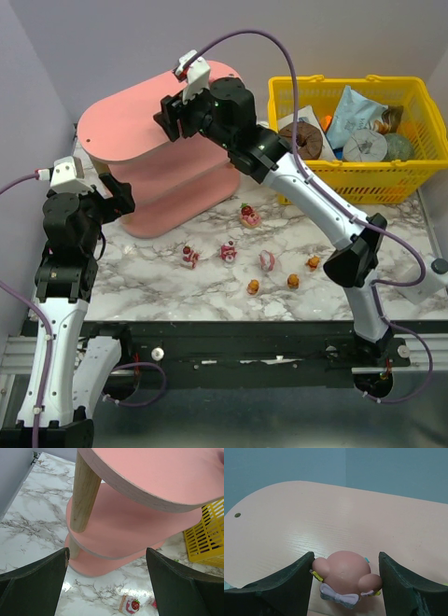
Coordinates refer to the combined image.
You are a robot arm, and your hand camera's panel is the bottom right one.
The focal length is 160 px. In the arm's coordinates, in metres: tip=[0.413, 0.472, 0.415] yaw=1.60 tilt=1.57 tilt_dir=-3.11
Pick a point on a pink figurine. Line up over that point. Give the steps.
Pink figurine: at (344, 572)
Where the gripper would land: (346, 555)
Offset right in the image: about -0.002 m
Offset up in the image: about -0.027 m
Image right, in the arm's axes = (cos(yaw), sin(yaw)) = (cos(1.60), sin(1.60)) = (-0.029, 1.000)
Image up, in the arm's axes = (-sin(yaw), cos(yaw)) = (-1.000, -0.029)
Move = offset right * image right + offset up * image up = -0.002 * (-0.029, 1.000) + (-0.027) * (-1.000, -0.029) = (0.027, -0.001) m
Goal = tip + move = (0.413, 0.472) + (0.027, -0.001) = (0.440, 0.471) m
Distance to move = sqrt(0.027^2 + (-0.001)^2) = 0.027 m
Lined up to begin with (within 0.02 m)? 0.027 >= 0.02, so no
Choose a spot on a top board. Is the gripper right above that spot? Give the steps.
Top board: at (344, 510)
Where the gripper would land: (346, 555)
Offset right in the image: about -0.005 m
Offset up in the image: about 0.089 m
Image right, in the arm's axes = (cos(yaw), sin(yaw)) = (cos(1.60), sin(1.60)) = (-0.029, 1.000)
Image up, in the arm's axes = (-sin(yaw), cos(yaw)) = (-1.000, -0.029)
Move = offset right * image right + offset up * image up = -0.005 * (-0.029, 1.000) + 0.089 * (-1.000, -0.029) = (-0.089, -0.008) m
Goal = tip + move = (0.413, 0.472) + (-0.089, -0.008) = (0.324, 0.464) m
Distance to move = sqrt((-0.089)^2 + (-0.008)^2) = 0.089 m
Lined up (within 0.02 m)? 0.089 >= 0.02, so no
